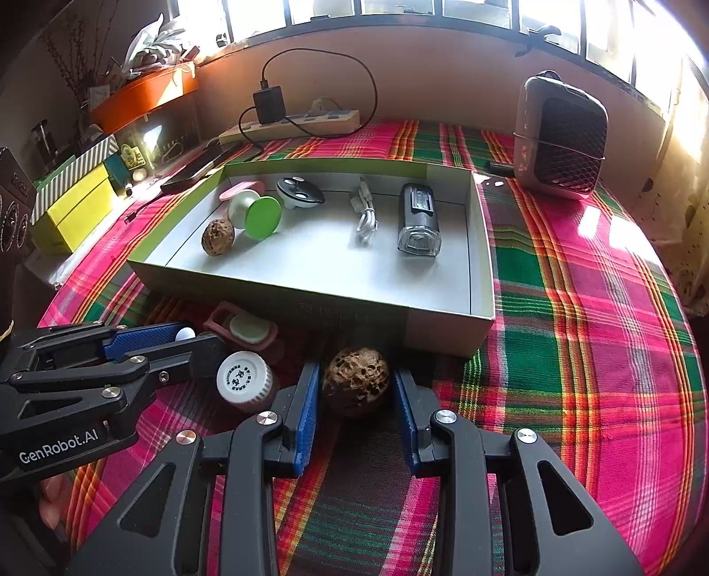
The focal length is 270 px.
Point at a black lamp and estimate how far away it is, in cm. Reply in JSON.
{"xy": [419, 219], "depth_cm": 16.7}
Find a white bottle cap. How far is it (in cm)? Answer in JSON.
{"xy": [244, 379], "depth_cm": 11.2}
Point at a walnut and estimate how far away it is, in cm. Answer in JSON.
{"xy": [217, 237], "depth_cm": 17.9}
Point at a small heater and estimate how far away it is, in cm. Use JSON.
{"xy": [561, 138], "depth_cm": 17.3}
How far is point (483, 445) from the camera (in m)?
0.067
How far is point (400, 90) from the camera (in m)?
0.383
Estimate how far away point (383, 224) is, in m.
0.201
